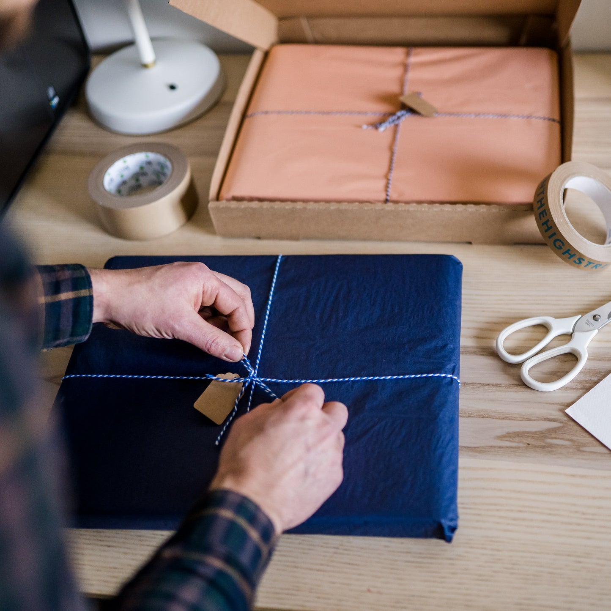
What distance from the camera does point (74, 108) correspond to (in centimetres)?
107

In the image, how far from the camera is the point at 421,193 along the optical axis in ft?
2.50

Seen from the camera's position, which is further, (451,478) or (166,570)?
(451,478)

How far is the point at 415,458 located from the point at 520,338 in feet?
0.71

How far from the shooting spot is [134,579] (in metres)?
0.38

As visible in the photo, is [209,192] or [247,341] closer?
[247,341]

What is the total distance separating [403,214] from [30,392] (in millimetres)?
562

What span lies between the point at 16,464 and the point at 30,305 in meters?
0.14

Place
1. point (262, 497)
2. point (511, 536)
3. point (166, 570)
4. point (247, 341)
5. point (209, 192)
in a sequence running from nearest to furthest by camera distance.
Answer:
1. point (166, 570)
2. point (262, 497)
3. point (511, 536)
4. point (247, 341)
5. point (209, 192)

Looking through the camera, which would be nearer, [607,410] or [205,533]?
[205,533]

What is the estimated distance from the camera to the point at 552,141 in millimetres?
796

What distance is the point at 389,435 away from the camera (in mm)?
594

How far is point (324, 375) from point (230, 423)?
113 mm

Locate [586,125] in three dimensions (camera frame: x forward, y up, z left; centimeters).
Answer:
(89, 27, -43)

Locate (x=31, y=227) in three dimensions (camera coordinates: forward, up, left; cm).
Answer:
(89, 12, 42)

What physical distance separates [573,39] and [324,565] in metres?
0.92

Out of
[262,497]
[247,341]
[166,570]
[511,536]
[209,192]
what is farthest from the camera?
[209,192]

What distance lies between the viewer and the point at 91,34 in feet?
3.70

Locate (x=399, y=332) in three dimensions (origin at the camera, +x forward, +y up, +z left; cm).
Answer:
(67, -3, -11)

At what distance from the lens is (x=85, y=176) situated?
3.16 ft

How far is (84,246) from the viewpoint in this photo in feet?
2.81

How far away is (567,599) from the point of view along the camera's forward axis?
520 millimetres

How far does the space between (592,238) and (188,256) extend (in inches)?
20.7
